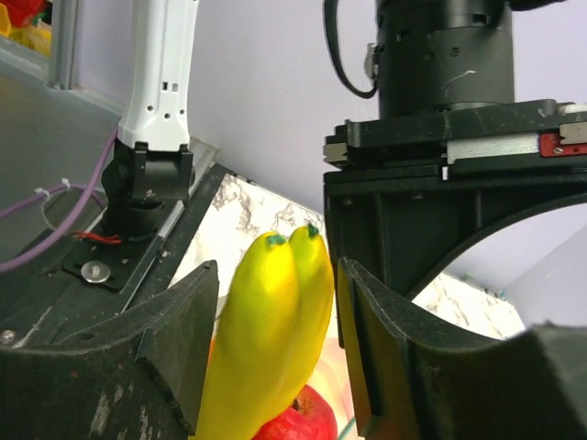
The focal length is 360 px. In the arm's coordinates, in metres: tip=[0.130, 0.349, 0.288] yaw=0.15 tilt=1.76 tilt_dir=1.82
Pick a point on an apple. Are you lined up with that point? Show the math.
Apple: at (298, 417)
Spot straight below the gripper: (282, 269)
Gap right in the image ≈ 0.072 m
Gap up in the image ≈ 0.003 m
Image right, in the arm's axes = (cos(yaw), sin(yaw)) = (cos(0.15), sin(0.15)) = (0.989, 0.149)
Image up, in the arm's axes = (-sin(yaw), cos(yaw)) = (-0.149, 0.989)
Move = gap right × image right + gap up × image up = 0.072 × (0.989, 0.149) + 0.003 × (-0.149, 0.989) = (0.071, 0.014) m
New position = tip + move = (0.130, 0.349) + (0.071, 0.014) = (0.201, 0.363) m
Distance to move = √(0.071² + 0.014²) = 0.072 m
Lined up (within 0.02 m)? 0.072 ≥ 0.02, so no
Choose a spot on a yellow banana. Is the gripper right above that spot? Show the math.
Yellow banana: at (276, 321)
Spot straight below the gripper: (282, 269)
Gap right in the image ≈ -0.001 m
Gap up in the image ≈ -0.025 m
Image right, in the arm's axes = (cos(yaw), sin(yaw)) = (cos(0.15), sin(0.15)) = (0.989, 0.149)
Image up, in the arm's axes = (-sin(yaw), cos(yaw)) = (-0.149, 0.989)
Move = gap right × image right + gap up × image up = -0.001 × (0.989, 0.149) + (-0.025) × (-0.149, 0.989) = (0.003, -0.025) m
New position = tip + move = (0.130, 0.349) + (0.003, -0.025) = (0.133, 0.324) m
Distance to move = √(0.003² + (-0.025)²) = 0.025 m
Lined up (within 0.02 m)? 0.025 ≥ 0.02, so no
